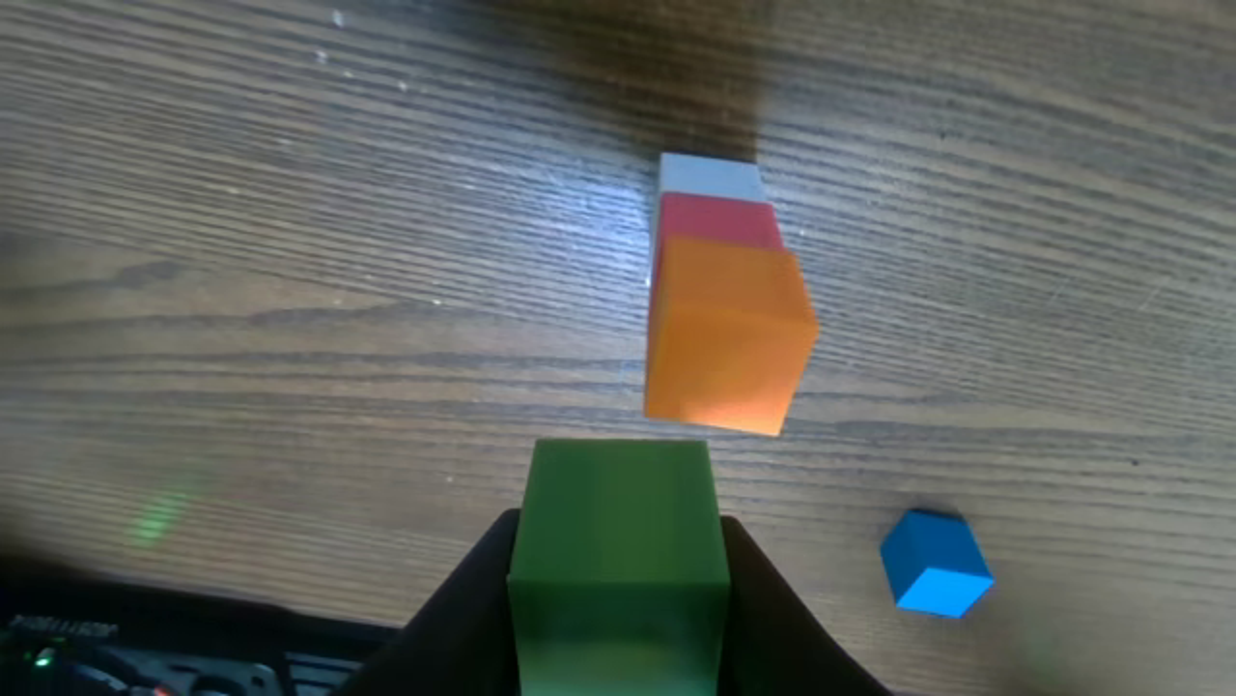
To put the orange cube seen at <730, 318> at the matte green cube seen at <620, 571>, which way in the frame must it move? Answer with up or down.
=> down
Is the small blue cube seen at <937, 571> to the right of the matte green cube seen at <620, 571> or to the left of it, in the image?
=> right
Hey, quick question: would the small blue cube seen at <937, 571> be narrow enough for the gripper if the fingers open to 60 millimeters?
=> Yes.
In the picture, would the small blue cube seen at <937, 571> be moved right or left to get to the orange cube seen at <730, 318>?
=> left
